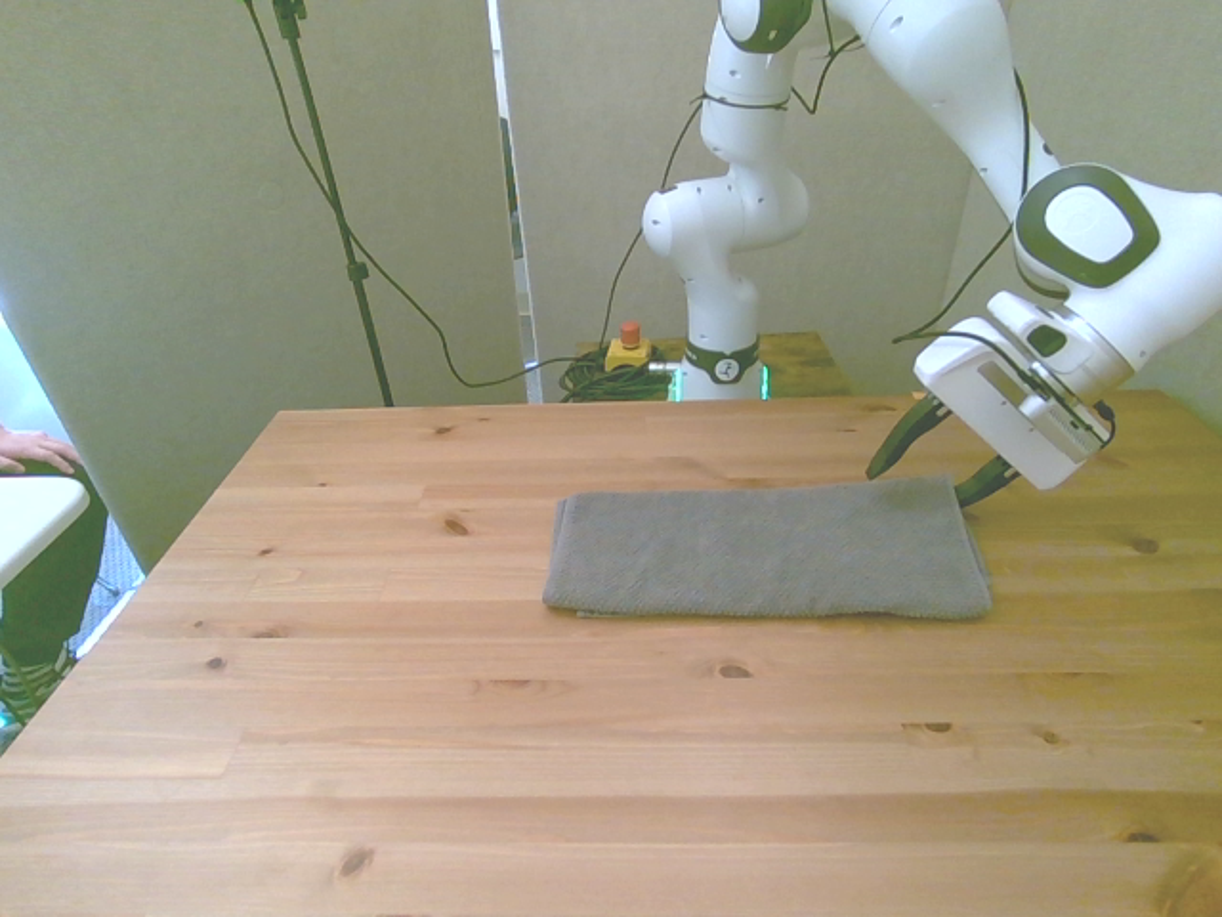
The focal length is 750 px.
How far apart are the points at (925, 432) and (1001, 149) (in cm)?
30.3
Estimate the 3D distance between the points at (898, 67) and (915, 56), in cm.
2.3
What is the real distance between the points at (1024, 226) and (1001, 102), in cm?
16.8
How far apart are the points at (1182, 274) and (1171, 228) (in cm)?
3.9
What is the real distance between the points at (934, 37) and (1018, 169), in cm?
16.3
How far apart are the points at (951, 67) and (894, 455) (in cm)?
35.8
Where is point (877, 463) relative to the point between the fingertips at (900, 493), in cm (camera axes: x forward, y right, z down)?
-2.5, -3.2, -3.1
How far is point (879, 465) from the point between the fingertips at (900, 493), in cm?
5.2
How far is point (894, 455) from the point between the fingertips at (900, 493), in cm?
5.7
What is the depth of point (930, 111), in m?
0.74
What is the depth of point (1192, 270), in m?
0.59
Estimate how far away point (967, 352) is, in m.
0.64
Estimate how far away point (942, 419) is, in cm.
68.8
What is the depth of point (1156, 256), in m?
0.60
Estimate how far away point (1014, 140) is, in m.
0.74
